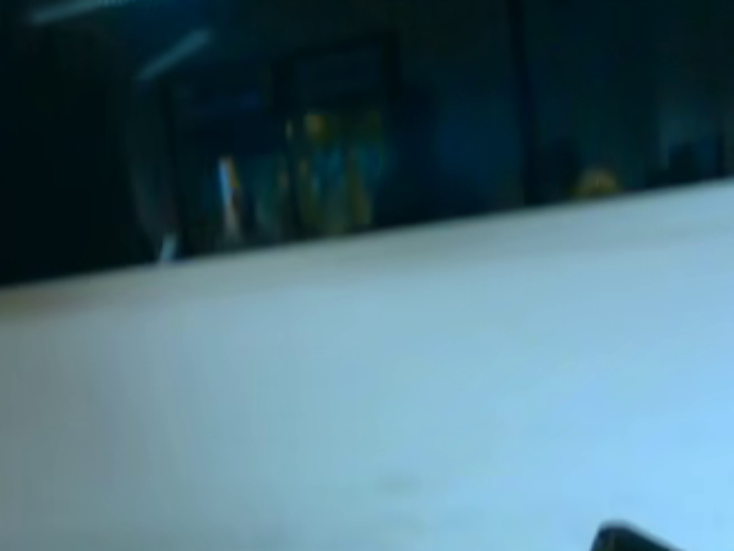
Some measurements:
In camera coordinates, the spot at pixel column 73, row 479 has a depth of 0.65 m.
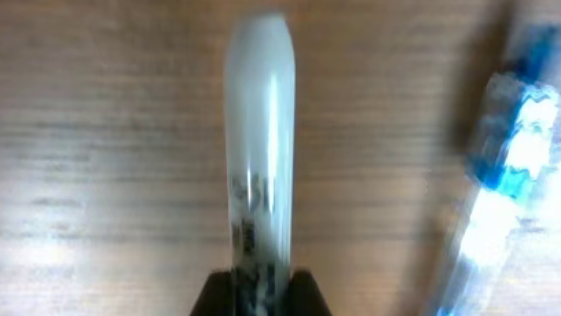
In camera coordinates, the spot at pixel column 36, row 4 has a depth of 0.08 m.
